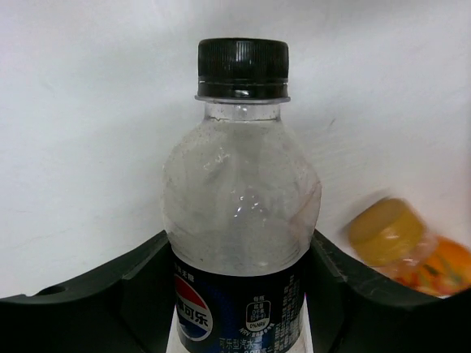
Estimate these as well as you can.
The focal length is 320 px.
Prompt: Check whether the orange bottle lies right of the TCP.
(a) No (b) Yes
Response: b

